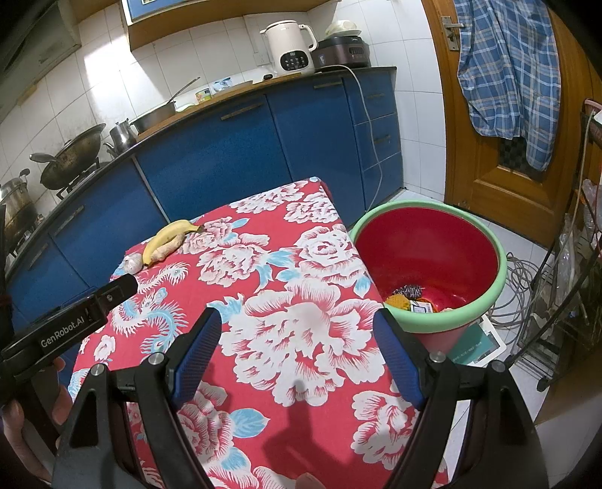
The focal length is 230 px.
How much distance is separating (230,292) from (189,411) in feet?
0.549

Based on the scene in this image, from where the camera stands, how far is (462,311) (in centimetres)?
19.8

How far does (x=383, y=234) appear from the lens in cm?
39.6

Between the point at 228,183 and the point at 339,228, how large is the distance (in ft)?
1.676

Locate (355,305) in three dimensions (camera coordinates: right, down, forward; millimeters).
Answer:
(60, 60, 237)

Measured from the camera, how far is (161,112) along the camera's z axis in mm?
659

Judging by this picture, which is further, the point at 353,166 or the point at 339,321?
the point at 353,166

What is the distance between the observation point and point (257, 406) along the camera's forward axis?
17.7 cm

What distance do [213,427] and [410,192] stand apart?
1.481 metres

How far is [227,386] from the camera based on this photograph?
0.198 m

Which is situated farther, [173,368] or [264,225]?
[264,225]

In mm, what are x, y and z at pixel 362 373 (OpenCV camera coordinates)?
(56, 111, 179)

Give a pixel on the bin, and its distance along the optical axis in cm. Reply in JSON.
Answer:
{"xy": [485, 293], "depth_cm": 19.5}

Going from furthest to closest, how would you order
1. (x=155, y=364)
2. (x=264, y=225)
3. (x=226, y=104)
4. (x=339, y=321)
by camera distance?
(x=226, y=104) > (x=264, y=225) > (x=339, y=321) > (x=155, y=364)

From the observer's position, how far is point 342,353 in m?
0.200

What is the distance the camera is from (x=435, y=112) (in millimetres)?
867

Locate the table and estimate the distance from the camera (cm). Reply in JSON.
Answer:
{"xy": [301, 339], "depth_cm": 22.4}

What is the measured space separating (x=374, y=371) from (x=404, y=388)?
123 millimetres

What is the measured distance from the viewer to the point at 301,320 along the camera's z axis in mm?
242
